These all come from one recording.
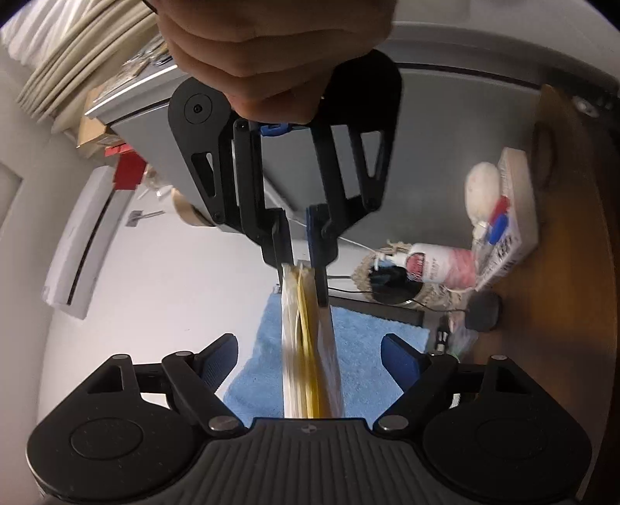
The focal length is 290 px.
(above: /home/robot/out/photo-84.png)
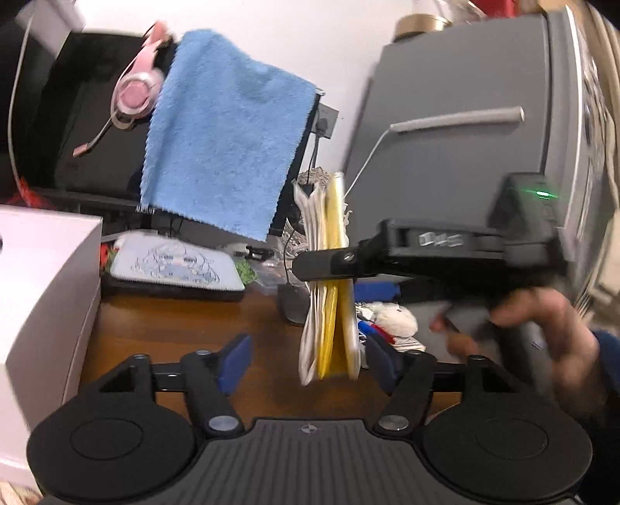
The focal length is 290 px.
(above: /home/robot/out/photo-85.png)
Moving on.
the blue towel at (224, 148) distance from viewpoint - 51 centimetres
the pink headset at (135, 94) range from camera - 36 centimetres
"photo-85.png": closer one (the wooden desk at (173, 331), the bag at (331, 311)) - The bag
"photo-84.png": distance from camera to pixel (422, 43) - 20 centimetres
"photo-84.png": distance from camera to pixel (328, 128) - 13 centimetres
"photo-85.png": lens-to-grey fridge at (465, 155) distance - 41 centimetres
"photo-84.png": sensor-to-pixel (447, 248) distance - 48 centimetres
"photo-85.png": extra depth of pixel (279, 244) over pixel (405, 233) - 57 centimetres
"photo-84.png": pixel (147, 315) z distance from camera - 94 centimetres
